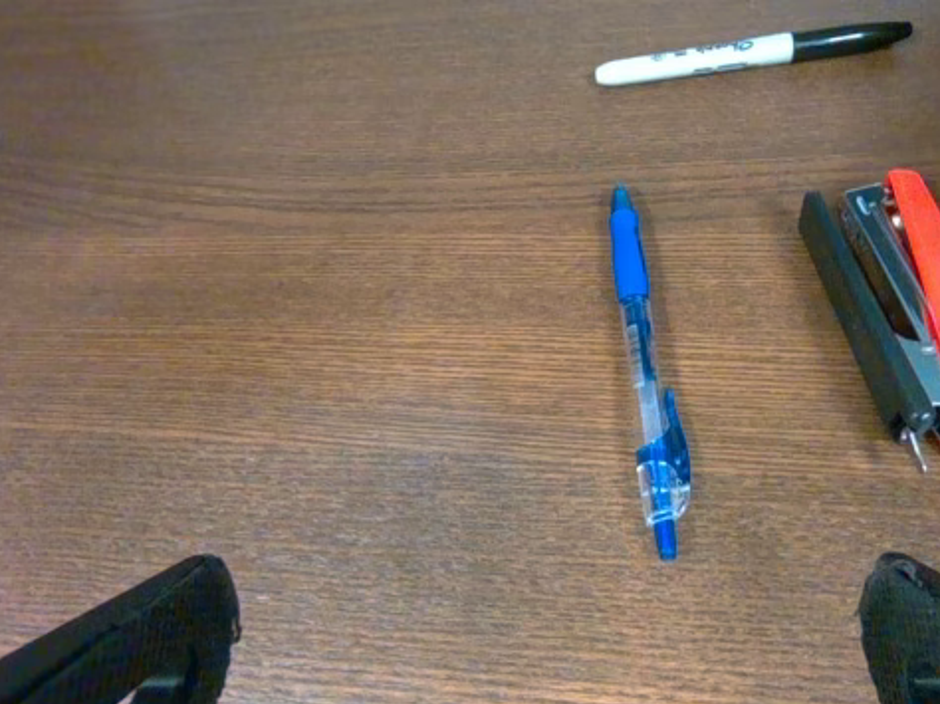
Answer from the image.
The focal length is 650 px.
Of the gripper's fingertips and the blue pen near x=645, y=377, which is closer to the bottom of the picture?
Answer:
the gripper's fingertips
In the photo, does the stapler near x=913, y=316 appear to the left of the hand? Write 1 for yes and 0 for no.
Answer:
0
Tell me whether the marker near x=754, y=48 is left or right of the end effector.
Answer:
right
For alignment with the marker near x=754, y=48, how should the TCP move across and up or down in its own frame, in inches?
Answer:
3.4 to the right, 2.8 up
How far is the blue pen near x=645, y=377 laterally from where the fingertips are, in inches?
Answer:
1.2 to the right
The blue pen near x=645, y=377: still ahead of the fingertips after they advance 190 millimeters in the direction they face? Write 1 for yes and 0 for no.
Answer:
0
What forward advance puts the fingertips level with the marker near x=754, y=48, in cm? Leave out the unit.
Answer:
24.2
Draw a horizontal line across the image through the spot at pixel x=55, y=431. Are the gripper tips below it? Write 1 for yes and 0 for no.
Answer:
1
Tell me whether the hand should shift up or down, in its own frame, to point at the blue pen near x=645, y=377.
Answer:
down
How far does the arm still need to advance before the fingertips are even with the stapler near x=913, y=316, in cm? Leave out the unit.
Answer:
11.0
